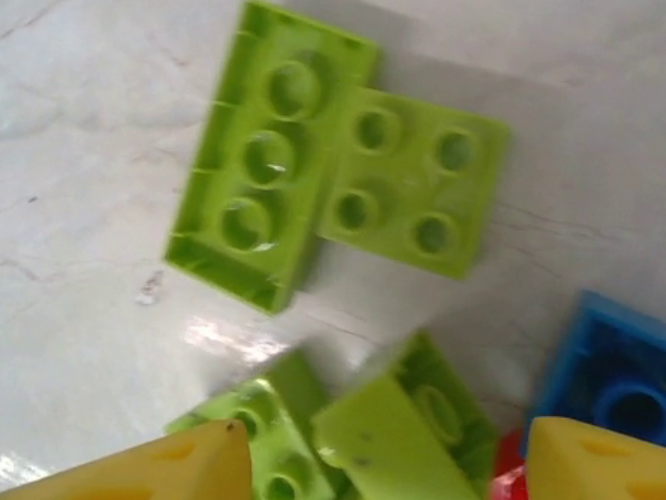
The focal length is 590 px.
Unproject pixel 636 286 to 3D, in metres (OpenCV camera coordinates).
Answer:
(0.064, 0.008, 0.120)

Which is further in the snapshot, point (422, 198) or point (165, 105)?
point (165, 105)

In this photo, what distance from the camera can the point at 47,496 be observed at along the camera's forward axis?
0.071 metres

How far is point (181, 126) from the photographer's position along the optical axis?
0.151m

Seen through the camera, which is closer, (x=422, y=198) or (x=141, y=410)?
(x=422, y=198)

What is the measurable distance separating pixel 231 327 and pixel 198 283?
14 mm

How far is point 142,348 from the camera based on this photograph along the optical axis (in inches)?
6.46

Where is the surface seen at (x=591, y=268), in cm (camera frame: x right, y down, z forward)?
(5.5, 0.4, 12.2)

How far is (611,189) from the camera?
0.389 feet

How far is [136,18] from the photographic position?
0.496 feet

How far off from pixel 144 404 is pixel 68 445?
3.1 centimetres

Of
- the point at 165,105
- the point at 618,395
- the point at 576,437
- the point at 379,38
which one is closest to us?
the point at 576,437

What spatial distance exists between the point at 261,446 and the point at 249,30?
92 millimetres

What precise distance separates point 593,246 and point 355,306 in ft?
0.183

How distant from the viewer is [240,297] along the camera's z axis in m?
0.135

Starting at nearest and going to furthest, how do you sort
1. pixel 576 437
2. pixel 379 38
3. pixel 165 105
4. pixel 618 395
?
pixel 576 437, pixel 618 395, pixel 379 38, pixel 165 105

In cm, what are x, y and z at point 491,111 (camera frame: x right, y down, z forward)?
(3.5, -3.0, 12.5)

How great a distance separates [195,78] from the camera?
0.485 ft

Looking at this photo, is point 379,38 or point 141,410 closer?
point 379,38

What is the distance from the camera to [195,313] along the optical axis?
0.157 metres

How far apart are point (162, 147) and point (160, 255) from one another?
0.028 metres

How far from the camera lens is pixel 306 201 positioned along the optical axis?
131 millimetres

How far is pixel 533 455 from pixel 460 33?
0.284 ft
